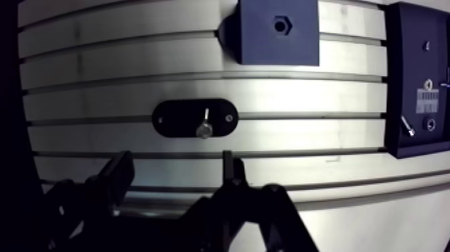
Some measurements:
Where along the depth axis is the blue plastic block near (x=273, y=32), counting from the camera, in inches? approximately 8.6 inches
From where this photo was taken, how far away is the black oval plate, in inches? approximately 11.8 inches
